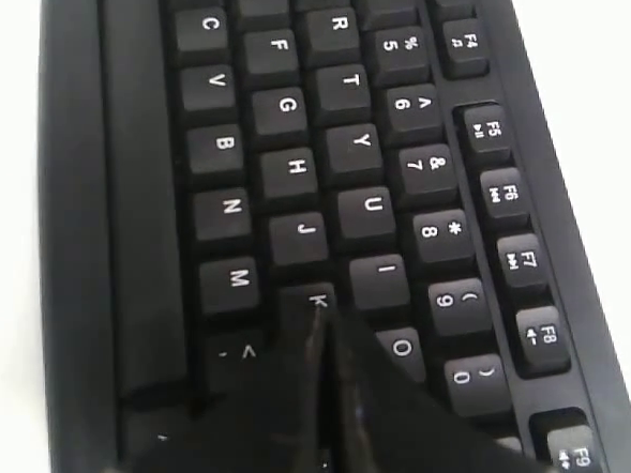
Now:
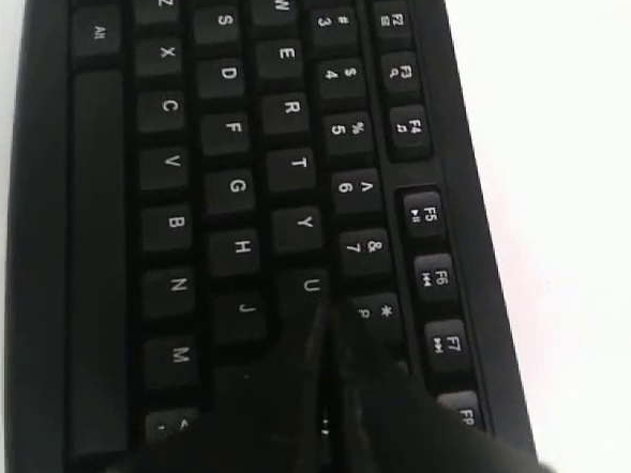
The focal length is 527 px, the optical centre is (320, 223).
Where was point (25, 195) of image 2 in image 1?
[54, 121]
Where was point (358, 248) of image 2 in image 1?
[420, 166]
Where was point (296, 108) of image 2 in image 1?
[344, 25]
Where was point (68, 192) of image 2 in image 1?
[102, 116]
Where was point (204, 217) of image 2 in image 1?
[252, 138]
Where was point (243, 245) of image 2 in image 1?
[297, 166]
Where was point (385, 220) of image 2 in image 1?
[445, 138]
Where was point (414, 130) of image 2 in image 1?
[470, 44]
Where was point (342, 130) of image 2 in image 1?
[394, 45]
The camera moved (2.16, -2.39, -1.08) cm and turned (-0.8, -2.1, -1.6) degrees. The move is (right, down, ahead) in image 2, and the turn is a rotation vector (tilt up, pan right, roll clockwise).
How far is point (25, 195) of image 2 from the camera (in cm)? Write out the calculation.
Match in image 1: (54, 121)
Lens distortion: small
Corrected for the turn = (54, 121) rotated by (0.8, 2.1, 1.6) degrees = (80, 108)
Shift in y = 108 − 195 = -87 px
Pixels from centre = 108 − 223 = -115 px
Depth = (focal length × move down − pixels from centre × move ahead) ÷ shift = (527 × (-2.39) − (-115) × (-1.08)) ÷ (-87) = (-1259.53 − 124.2) ÷ (-87) = -1383.73 ÷ (-87) = 15.9 cm
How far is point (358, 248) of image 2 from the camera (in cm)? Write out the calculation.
Match in image 1: (420, 166)
Lens distortion: small
Corrected for the turn = (420, 166) rotated by (0.8, 2.1, 1.6) degrees = (442, 161)
Shift in y = 161 − 248 = -87 px
Pixels from centre = 161 − 223 = -62 px
Depth = (focal length × move down − pixels from centre × move ahead) ÷ shift = (527 × (-2.39) − (-62) × (-1.08)) ÷ (-87) = (-1259.53 − 66.96) ÷ (-87) = -1326.49 ÷ (-87) = 15.2 cm
